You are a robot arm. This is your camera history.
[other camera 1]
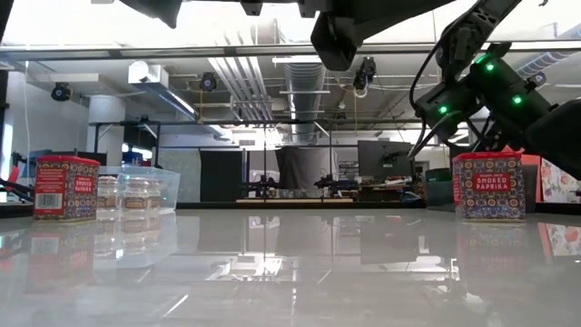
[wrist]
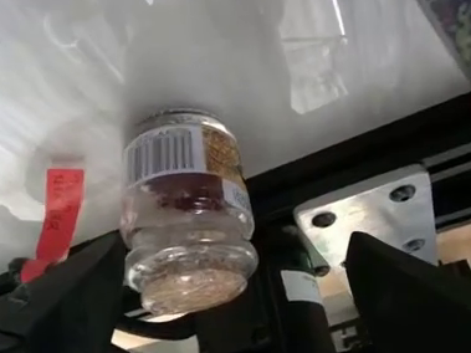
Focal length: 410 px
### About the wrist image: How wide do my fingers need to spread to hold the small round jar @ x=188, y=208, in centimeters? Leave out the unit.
4.0

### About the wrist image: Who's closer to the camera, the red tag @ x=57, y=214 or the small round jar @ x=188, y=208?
small round jar

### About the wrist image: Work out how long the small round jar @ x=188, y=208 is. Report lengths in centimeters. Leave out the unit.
6.5

